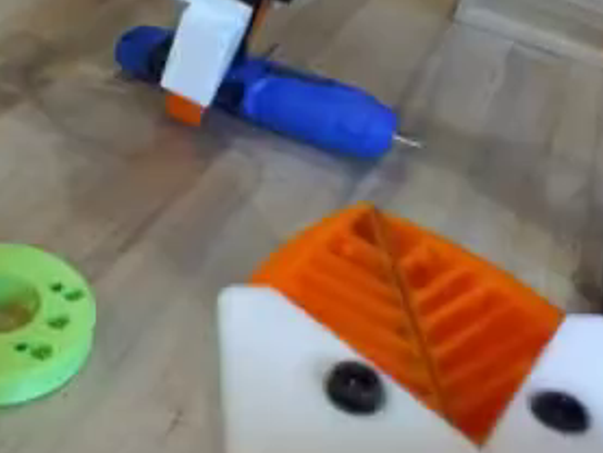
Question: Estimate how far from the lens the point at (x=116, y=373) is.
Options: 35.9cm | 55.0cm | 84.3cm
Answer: 35.9cm

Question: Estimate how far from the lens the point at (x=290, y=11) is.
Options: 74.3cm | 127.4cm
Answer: 74.3cm

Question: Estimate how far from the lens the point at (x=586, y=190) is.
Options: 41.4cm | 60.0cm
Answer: 60.0cm

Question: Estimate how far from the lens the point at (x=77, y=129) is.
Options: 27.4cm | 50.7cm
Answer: 50.7cm

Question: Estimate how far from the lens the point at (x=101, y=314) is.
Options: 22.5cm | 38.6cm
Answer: 38.6cm

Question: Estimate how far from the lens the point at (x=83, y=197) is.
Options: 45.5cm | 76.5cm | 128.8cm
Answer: 45.5cm

